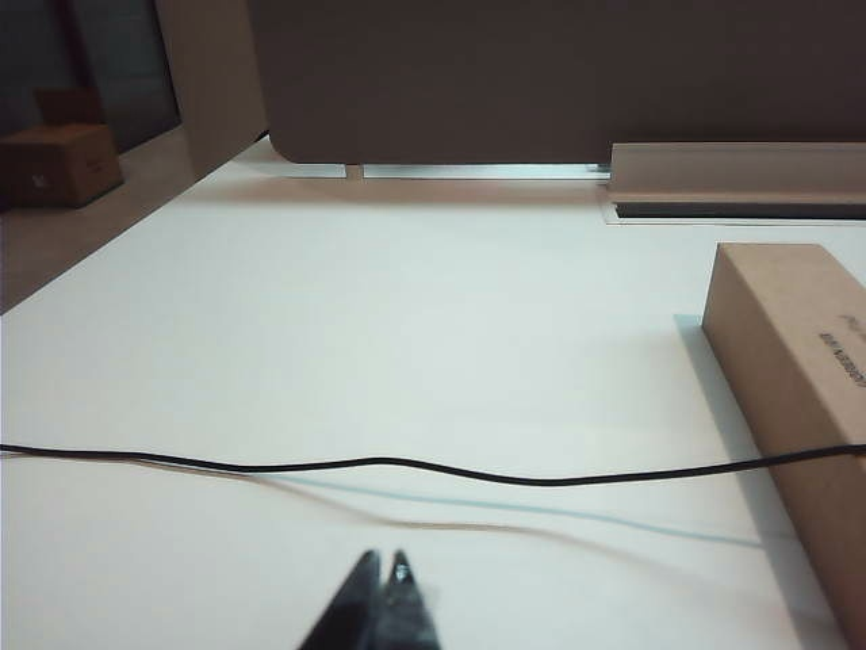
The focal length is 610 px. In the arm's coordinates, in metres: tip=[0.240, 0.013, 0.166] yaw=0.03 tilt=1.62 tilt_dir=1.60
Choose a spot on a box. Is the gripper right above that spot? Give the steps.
Box: at (799, 393)
Spot straight below the gripper: below the picture
Error right in the picture: about 0.169 m
Error up in the picture: about 0.178 m
Picture right, in the arm's axes = (cos(yaw), sin(yaw)) = (cos(0.03), sin(0.03)) = (1.000, 0.030)
Picture up, in the arm's axes = (-sin(yaw), cos(yaw)) = (-0.030, 1.000)
Move = error right * picture right + error up * picture up = 0.169 * (1.000, 0.030) + 0.178 * (-0.030, 1.000) = (0.164, 0.183) m
Goal = tip + move = (0.240, 0.013) + (0.164, 0.183) = (0.404, 0.196) m
Length of the move = sqrt(0.164^2 + 0.183^2) = 0.246 m
Lined up (within 0.02 m)? 0.246 >= 0.02, so no
